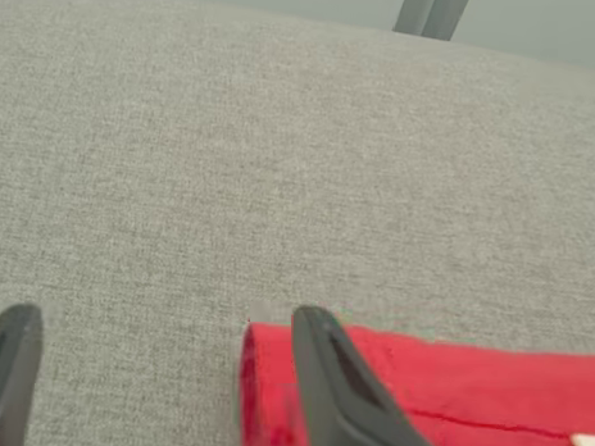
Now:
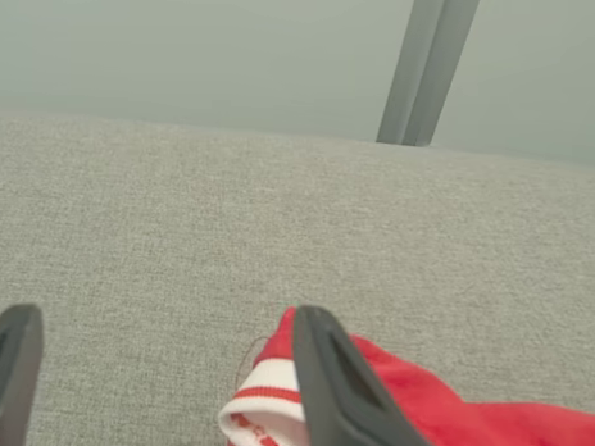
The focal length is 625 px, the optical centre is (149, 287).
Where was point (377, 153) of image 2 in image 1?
[402, 40]
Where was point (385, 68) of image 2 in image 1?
out of view
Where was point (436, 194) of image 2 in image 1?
[467, 84]
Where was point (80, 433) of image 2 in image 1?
[64, 310]
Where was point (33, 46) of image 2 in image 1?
out of view
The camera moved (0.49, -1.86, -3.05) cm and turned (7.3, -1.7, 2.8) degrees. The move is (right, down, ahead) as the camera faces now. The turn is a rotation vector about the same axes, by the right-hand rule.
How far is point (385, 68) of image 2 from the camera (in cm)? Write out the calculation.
Same point in image 1: out of view, so can't triangulate
Depth by eye: about 69.4 cm
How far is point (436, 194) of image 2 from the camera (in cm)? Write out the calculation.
Same point in image 1: (467, 84)
Lens distortion: small
Corrected for the turn = (467, 84) rotated by (-7.3, 1.7, -2.8) degrees = (471, 151)
Parallax in y = 151 - 194 = -43 px
Pixels from centre = 151 - 287 = -136 px
Depth = (focal length * move down - pixels from centre * move ahead) / parallax = (625 * (-1.86) - (-136) * (-3.05)) / (-43) = (-1162.5 - 414.8) / (-43) = -1577.3 / (-43) = 36.7 cm
